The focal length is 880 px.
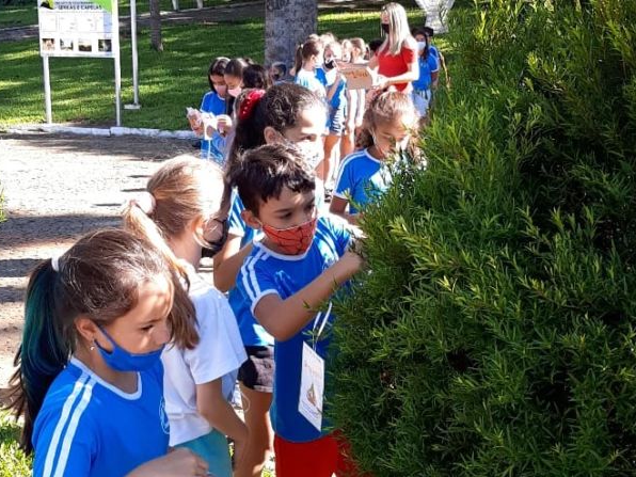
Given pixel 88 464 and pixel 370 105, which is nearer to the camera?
pixel 88 464

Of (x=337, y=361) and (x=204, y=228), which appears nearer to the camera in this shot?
(x=337, y=361)

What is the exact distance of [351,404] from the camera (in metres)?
1.98

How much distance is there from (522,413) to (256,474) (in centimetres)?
243

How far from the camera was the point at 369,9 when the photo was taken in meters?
30.1

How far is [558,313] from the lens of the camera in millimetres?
1563

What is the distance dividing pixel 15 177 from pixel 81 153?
2.02 m

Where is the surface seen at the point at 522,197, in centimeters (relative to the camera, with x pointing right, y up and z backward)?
(39, 8, -168)

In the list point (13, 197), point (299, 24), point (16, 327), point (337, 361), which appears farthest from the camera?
point (299, 24)

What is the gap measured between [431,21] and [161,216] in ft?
39.6

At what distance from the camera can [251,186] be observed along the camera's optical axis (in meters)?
3.30

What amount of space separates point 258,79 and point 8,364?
9.43ft

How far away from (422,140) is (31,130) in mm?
16060

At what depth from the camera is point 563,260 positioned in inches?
60.6

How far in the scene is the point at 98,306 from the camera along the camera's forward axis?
2298mm

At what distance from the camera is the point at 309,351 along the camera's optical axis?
2.47m

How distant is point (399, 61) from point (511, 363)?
7951 mm

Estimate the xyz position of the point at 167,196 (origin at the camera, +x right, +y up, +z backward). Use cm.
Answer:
(-56, 16, -327)

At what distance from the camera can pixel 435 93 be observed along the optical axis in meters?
2.13

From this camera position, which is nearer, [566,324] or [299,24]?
[566,324]

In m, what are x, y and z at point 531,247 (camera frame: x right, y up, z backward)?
(0.40, -0.02, -1.63)

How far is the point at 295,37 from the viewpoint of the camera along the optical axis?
13461mm

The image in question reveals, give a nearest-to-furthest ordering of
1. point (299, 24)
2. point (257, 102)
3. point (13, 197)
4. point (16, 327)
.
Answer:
point (257, 102), point (16, 327), point (13, 197), point (299, 24)
